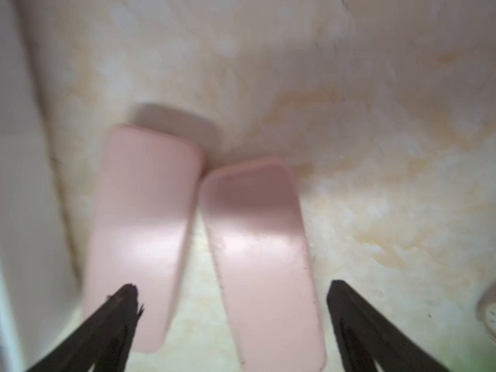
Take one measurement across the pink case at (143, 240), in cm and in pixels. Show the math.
Real size ≈ 6.8 cm
Opposite edges: (92, 230), (184, 248)
Apparent size = √((184 - 92)² + (248 - 230)²) = 94 px
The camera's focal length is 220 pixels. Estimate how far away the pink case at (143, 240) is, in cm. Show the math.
Distance = focal length × real size / apparent size = 220 × 6.8 / 94 = 15.9 cm
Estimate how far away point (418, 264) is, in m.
0.180
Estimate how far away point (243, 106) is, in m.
0.170
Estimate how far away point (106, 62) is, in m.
0.169
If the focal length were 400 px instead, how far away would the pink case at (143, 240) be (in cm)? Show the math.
Distance = focal length × real size / apparent size = 400 × 6.8 / 94 = 28.9 cm
